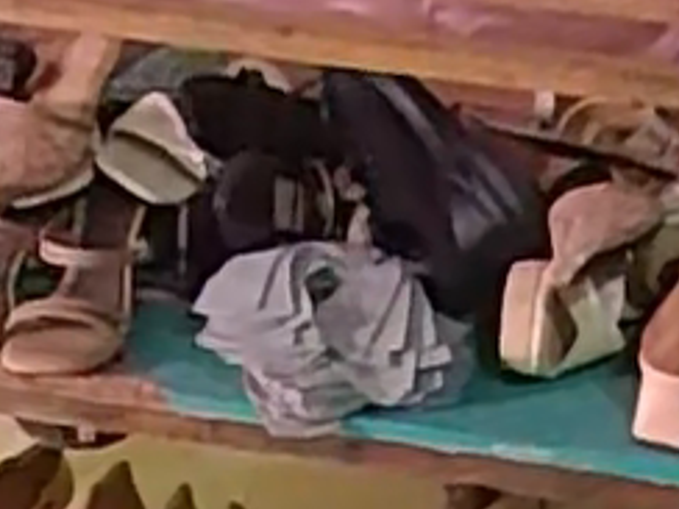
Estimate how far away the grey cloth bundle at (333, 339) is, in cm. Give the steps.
Opposite edges: (197, 343), (473, 343)
Real size ≈ 21.1 cm
Apparent size = 473 − 197 = 276 px
Focal length ≈ 1650 px
Distance from the camera = focal length × real size / apparent size = 1650 × 21.1 / 276 = 126.1 cm
